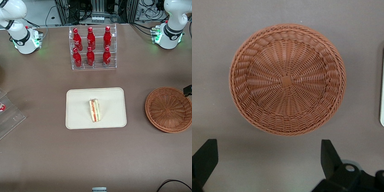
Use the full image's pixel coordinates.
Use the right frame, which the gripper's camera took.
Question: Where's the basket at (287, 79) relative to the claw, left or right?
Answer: Right.

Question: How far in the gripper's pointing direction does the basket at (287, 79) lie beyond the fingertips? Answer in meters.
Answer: 0.324 m.

